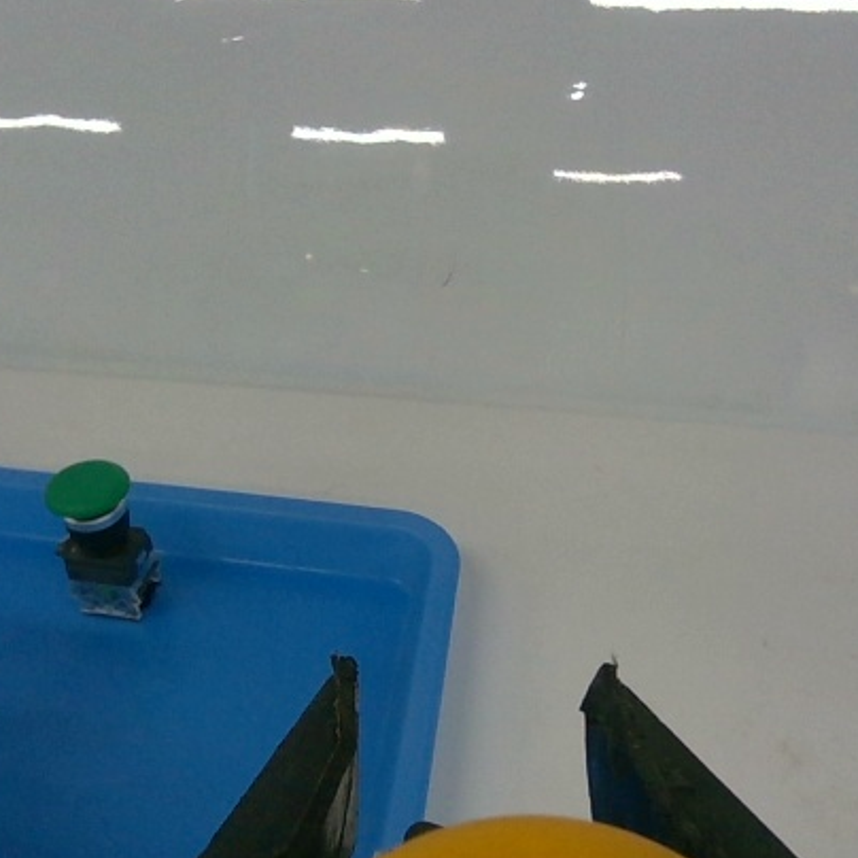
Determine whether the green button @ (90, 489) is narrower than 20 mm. no
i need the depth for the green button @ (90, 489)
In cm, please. 37.7 cm
